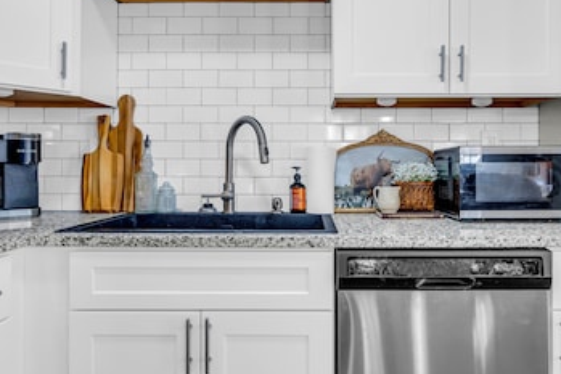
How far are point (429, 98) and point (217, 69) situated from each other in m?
0.93

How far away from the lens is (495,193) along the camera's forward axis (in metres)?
1.93

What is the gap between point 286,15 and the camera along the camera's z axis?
2392 millimetres

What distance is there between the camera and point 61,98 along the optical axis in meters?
2.24

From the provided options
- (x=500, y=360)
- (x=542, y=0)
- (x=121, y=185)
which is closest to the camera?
(x=500, y=360)

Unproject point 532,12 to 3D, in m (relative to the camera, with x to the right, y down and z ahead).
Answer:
(0.93, -0.65, 1.96)

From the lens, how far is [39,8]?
6.53ft

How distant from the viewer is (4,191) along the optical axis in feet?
6.95

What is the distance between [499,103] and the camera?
7.55ft

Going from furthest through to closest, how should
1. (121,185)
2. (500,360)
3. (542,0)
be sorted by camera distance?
1. (121,185)
2. (542,0)
3. (500,360)

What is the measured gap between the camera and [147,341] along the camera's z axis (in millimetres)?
1689

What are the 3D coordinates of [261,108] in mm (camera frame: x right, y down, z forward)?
(-82, -347, 2419)

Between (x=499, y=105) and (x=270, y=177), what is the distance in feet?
3.41

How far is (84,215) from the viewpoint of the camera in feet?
7.53

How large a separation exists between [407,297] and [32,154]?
1486 millimetres

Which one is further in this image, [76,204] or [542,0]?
[76,204]

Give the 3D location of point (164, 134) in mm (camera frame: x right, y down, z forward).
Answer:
(-506, -235, 2449)

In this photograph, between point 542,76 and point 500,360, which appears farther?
point 542,76

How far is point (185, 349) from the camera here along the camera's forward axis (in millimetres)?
1673

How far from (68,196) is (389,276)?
60.0 inches

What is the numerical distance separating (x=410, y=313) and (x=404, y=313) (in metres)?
0.02

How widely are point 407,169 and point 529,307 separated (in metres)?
0.79

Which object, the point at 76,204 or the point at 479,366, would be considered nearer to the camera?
the point at 479,366
